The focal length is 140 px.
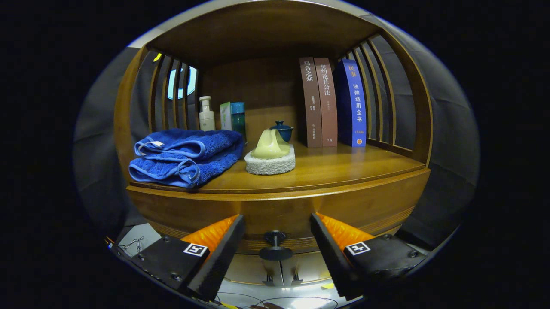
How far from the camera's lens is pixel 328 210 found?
0.432 ft

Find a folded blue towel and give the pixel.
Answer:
[187,157]

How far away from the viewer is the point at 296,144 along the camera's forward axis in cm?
36.6

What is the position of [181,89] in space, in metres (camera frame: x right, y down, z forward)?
(-0.296, -0.251, 0.296)

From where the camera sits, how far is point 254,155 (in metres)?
0.187

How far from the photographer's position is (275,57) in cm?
37.8

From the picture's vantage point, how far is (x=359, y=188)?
0.424ft

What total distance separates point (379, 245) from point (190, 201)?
0.178 m

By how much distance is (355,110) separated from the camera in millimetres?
275

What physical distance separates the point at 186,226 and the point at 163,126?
0.278 metres

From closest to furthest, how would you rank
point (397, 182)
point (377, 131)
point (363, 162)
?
point (397, 182)
point (363, 162)
point (377, 131)

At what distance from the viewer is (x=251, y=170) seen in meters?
0.186

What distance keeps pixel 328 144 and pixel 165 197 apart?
33.7 cm

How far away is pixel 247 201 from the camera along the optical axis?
0.127 metres

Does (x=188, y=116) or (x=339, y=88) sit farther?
(x=188, y=116)

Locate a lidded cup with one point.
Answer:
[282,130]

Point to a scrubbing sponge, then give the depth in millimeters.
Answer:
(270, 163), 176 millimeters

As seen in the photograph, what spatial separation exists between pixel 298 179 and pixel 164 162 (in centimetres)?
18.0

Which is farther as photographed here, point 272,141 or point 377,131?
point 377,131

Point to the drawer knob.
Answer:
(275, 245)

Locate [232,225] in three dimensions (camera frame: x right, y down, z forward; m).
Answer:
(-0.041, 0.066, 0.109)
